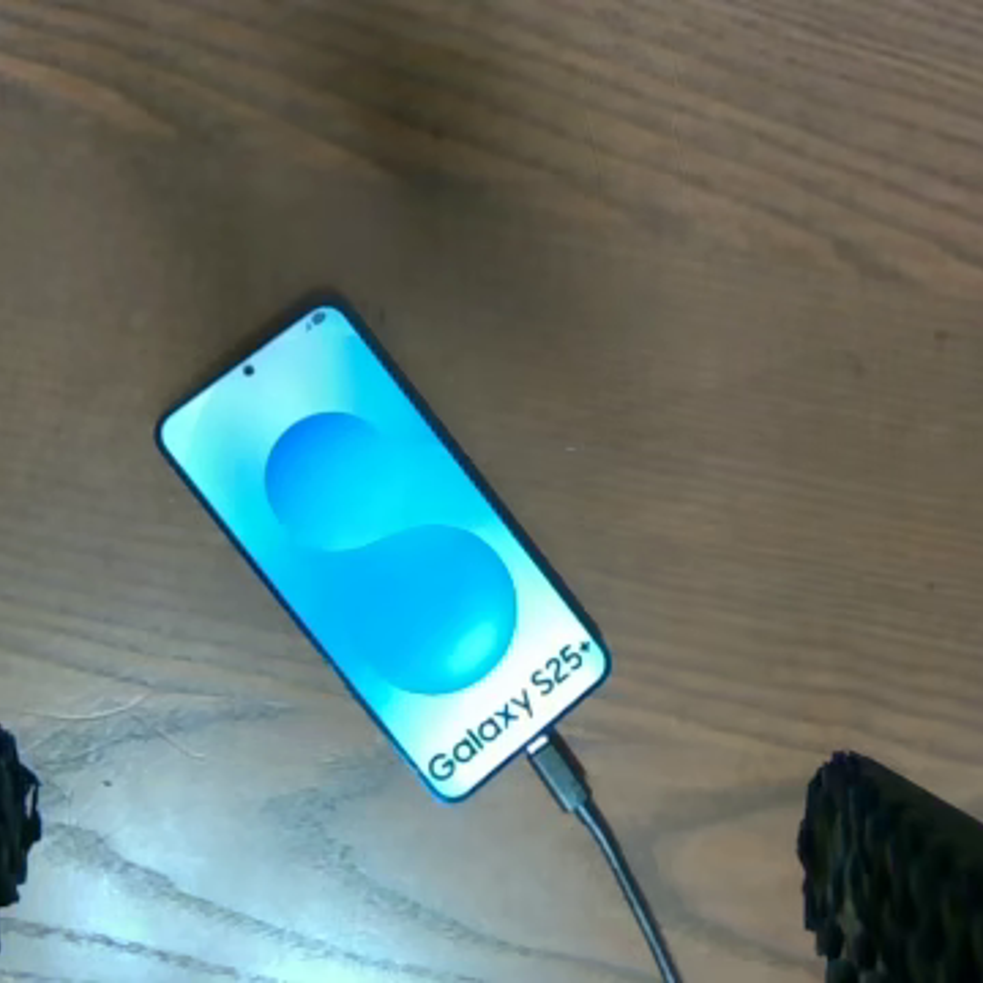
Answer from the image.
How far to the side of the end effector does the charger at <561, 774> lie in centimeters? Tell me briefly.
4.9 centimeters to the right, roughly.
Looking down from my wrist, is the phone at <383, 588> off to my left? Write 1 for yes and 0 for no.
1
Give the along-axis distance from the fingertip plane to the phone at <383, 588>. Measure in centimeters. Tell me briefly.
17.2 centimeters from the fingertips.
Project the fingertip-to-charger at <561, 774> vector onto the approach axis: how long is it in centimeters? Tell me briefly.
Close to 15.6 centimeters.
